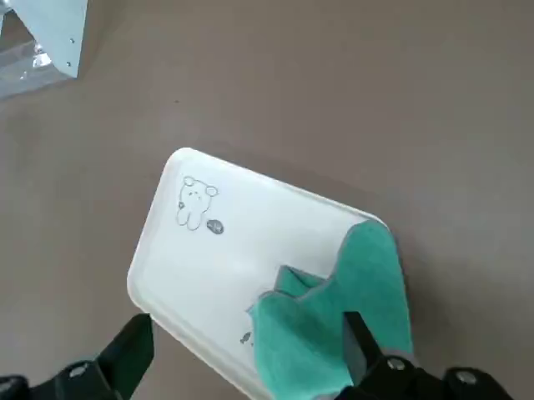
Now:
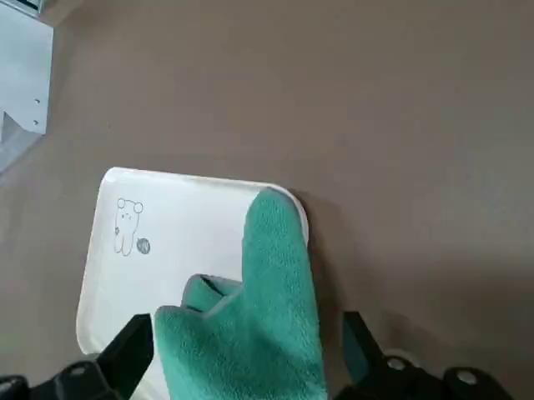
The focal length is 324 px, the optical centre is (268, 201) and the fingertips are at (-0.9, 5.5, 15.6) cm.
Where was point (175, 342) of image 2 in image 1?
[277, 316]
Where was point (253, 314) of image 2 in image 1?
[350, 308]
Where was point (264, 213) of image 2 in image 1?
[371, 240]
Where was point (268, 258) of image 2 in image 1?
[373, 273]
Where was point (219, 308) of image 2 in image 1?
[311, 296]
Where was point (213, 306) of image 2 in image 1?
[303, 293]
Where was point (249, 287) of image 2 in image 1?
[349, 288]
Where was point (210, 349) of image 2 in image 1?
[305, 324]
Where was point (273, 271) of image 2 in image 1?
[377, 283]
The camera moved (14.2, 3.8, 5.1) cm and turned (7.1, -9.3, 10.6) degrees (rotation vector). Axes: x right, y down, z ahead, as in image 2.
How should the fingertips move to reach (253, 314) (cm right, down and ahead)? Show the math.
Same point in image 1: (350, 308)
Lens distortion: small
Without the rotation = (350, 308) rotated by (-7.1, 9.3, -10.6) degrees = (439, 339)
Disparity in x = 439 − 253 = 186 px
Pixels from centre = 439 − 268 = 171 px
Depth = (focal length × move right − pixels from centre × move ahead) ÷ disparity = (324 × 14.2 − 171 × 5.1) ÷ 186 = (4600.8 − 872.1) ÷ 186 = 3728.7 ÷ 186 = 20.0 cm
Right of the camera = (x − centre x) × depth ÷ focal length = (253 − 268) × 20.0 ÷ 324 = -0.9 cm
Down from the camera = (y − centre y) × depth ÷ focal length = (314 − 201) × 20.0 ÷ 324 = 7.0 cm
From the fingertips = (right, down, depth) − fingertips = (-0.9, 7.0, 20.0) − (-0.9, 5.5, 15.6) = (0.0, 1.5, 4.4) cm
Would the fingertips close on that exact spot? no
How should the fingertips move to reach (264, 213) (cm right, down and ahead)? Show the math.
Same point in image 1: (371, 240)
Lens distortion: small
Without the rotation = (371, 240) rotated by (-7.1, 9.3, -10.6) degrees = (445, 259)
Disparity in x = 445 − 264 = 181 px
Pixels from centre = 445 − 268 = 177 px
Depth = (focal length × move right − pixels from centre × move ahead) ÷ disparity = (324 × 14.2 − 177 × 5.1) ÷ 181 = (4600.8 − 902.7) ÷ 181 = 3698.1 ÷ 181 = 20.4 cm
Right of the camera = (x − centre x) × depth ÷ focal length = (264 − 268) × 20.4 ÷ 324 = -0.3 cm
Down from the camera = (y − centre y) × depth ÷ focal length = (213 − 201) × 20.4 ÷ 324 = 0.8 cm
From the fingertips = (right, down, depth) − fingertips = (-0.3, 0.8, 20.4) − (-0.9, 5.5, 15.6) = (0.6, -4.7, 4.8) cm
Would the fingertips close on that exact spot? no
